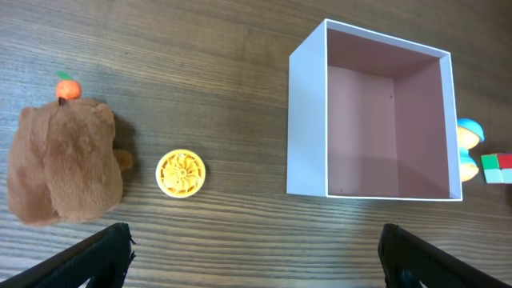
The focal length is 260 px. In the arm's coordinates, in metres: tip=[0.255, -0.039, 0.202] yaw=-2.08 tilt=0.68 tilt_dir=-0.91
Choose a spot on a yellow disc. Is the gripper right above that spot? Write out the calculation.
Yellow disc: at (180, 168)
Where the gripper would land: (199, 201)
Offset right in the image ~ -0.024 m
Offset up in the image ~ 0.036 m
Image right, in the arm's axes = (cos(yaw), sin(yaw)) = (cos(-2.08), sin(-2.08)) = (-0.487, -0.873)
Image up, in the arm's axes = (-sin(yaw), cos(yaw)) = (0.873, -0.487)
Move = offset right * image right + offset up * image up = -0.024 * (-0.487, -0.873) + 0.036 * (0.873, -0.487) = (0.043, 0.003) m
Target = tip + move = (0.255, -0.039) + (0.043, 0.003) = (0.298, -0.036) m
Length of the move = sqrt(0.043**2 + 0.003**2) = 0.043 m
Lined up (within 0.02 m)? 0.043 >= 0.02, so no
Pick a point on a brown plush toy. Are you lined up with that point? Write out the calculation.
Brown plush toy: at (65, 181)
Where the gripper would land: (199, 201)
Offset right in the image ~ -0.108 m
Offset up in the image ~ 0.020 m
Image right, in the arm's axes = (cos(yaw), sin(yaw)) = (cos(-2.08), sin(-2.08)) = (-0.487, -0.873)
Image up, in the arm's axes = (-sin(yaw), cos(yaw)) = (0.873, -0.487)
Move = offset right * image right + offset up * image up = -0.108 * (-0.487, -0.873) + 0.020 * (0.873, -0.487) = (0.070, 0.085) m
Target = tip + move = (0.255, -0.039) + (0.070, 0.085) = (0.325, 0.046) m
Length of the move = sqrt(0.070**2 + 0.085**2) = 0.110 m
Lined up (within 0.02 m)? 0.110 >= 0.02, so no
